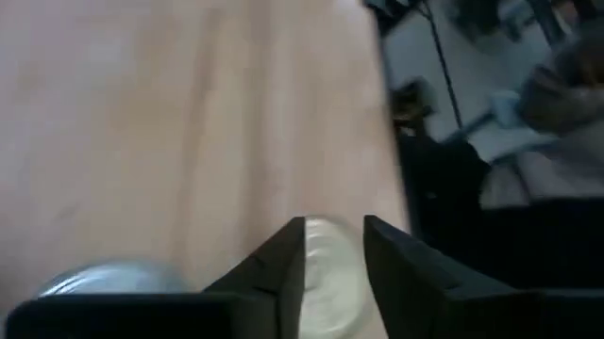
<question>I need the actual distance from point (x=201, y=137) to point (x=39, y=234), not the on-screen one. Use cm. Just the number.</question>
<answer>11.5</answer>
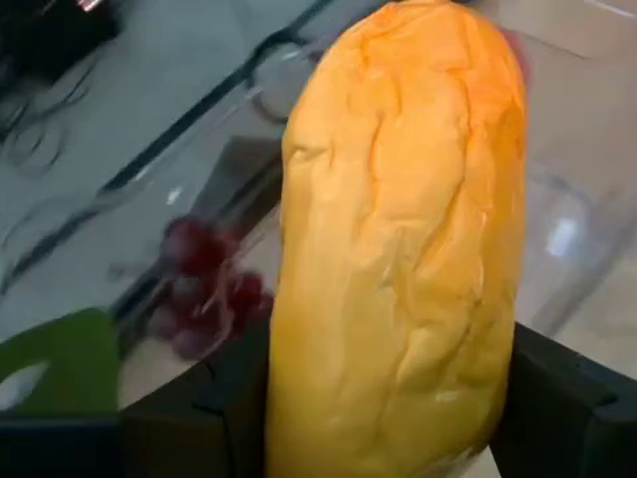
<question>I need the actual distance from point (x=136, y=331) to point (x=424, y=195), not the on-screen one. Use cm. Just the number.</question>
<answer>23.0</answer>
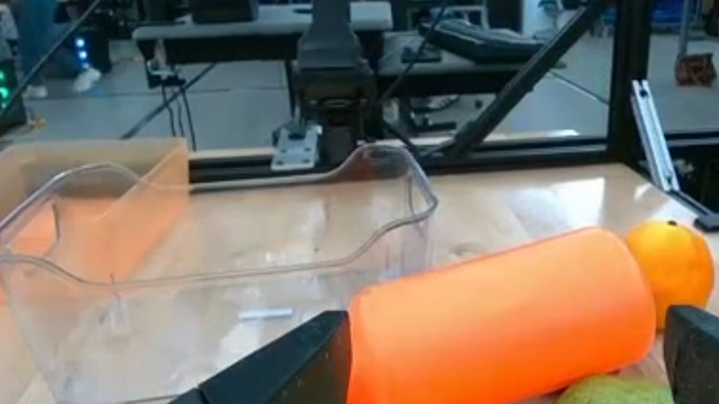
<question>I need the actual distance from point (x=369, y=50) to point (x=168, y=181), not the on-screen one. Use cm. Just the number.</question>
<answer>59.9</answer>
